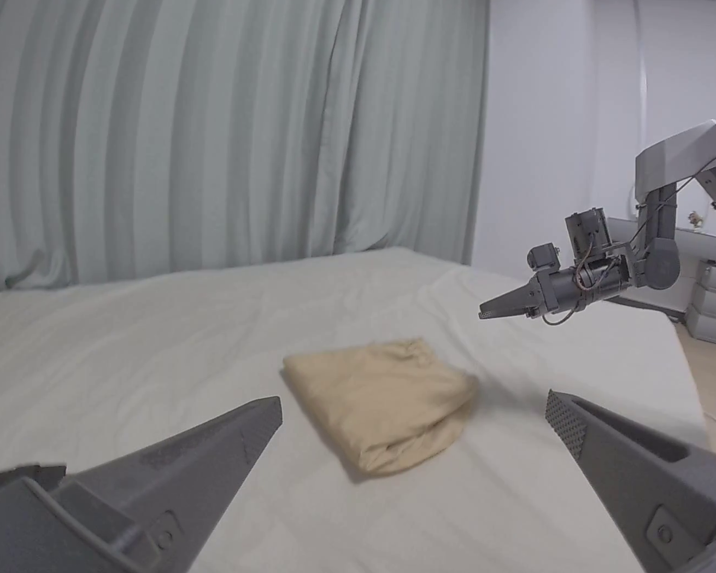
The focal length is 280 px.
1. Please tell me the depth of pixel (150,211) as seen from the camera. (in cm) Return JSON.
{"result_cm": 90}
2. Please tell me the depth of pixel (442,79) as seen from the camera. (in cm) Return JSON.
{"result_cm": 148}
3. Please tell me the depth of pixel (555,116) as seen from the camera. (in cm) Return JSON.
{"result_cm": 151}
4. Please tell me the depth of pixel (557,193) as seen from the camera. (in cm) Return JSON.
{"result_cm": 166}
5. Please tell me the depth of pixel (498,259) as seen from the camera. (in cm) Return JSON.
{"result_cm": 205}
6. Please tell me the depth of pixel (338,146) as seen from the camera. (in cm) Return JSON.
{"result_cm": 123}
